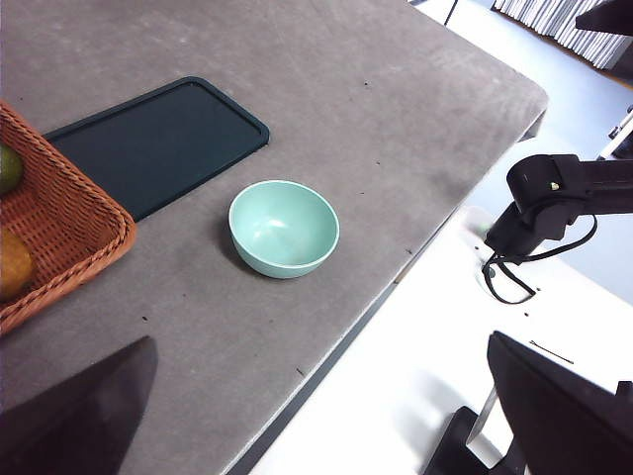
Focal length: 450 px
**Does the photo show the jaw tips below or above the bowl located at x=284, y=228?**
below

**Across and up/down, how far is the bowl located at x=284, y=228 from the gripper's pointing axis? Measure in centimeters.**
left 4.9, down 10.6

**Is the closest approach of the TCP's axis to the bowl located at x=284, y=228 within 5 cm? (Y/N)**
N

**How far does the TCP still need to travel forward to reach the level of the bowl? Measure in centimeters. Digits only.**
40.3

